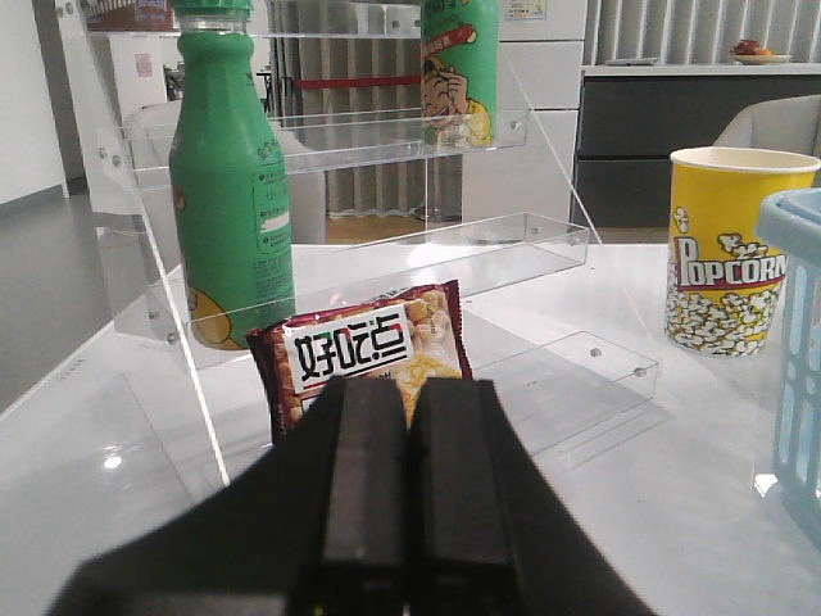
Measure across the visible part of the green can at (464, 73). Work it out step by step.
Real size ≈ 6.1 cm
Edge pixels: (422, 73), (495, 73)
Apparent size = 495 − 422 = 73 px
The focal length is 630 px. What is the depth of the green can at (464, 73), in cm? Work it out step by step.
Depth = focal length × real size / apparent size = 630 × 6.1 / 73 = 52.6 cm
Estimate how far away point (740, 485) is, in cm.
41.6
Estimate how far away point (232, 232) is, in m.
0.358
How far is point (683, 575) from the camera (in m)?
0.345
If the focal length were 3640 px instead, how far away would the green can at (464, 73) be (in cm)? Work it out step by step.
Depth = focal length × real size / apparent size = 3640 × 6.1 / 73 = 304.2 cm
